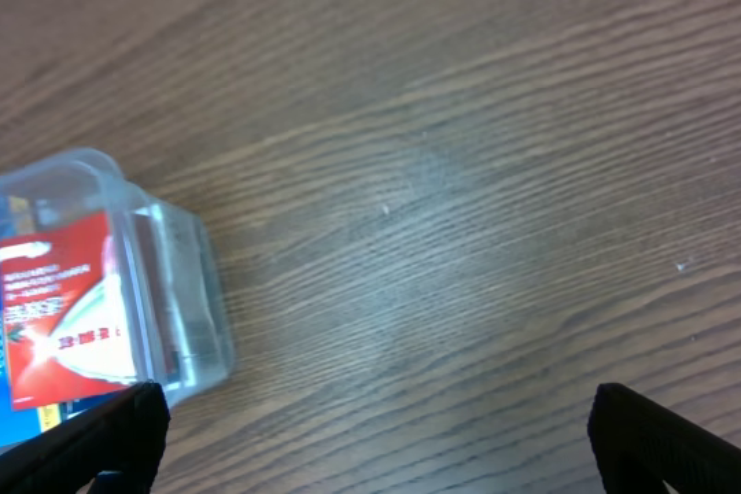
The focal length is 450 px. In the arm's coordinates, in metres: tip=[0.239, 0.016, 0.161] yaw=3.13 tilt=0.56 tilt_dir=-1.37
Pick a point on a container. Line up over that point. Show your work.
Container: at (84, 246)
Going straight down, the gripper lands at: (412, 337)
Gap right in the picture: about -0.160 m
Gap up in the picture: about 0.048 m
Picture right, in the arm's axes = (cos(yaw), sin(yaw)) = (cos(3.13), sin(3.13)) = (-1.000, 0.012)
Picture up, in the arm's axes = (-sin(yaw), cos(yaw)) = (-0.012, -1.000)
Move = gap right * picture right + gap up * picture up = -0.160 * (-1.000, 0.012) + 0.048 * (-0.012, -1.000) = (0.159, -0.050) m
Target = tip + move = (0.239, 0.016) + (0.159, -0.050) = (0.398, -0.034) m
Length of the move = sqrt(0.159^2 + (-0.050)^2) = 0.167 m
Already lined up (within 0.02 m)? 0.167 >= 0.02, so no
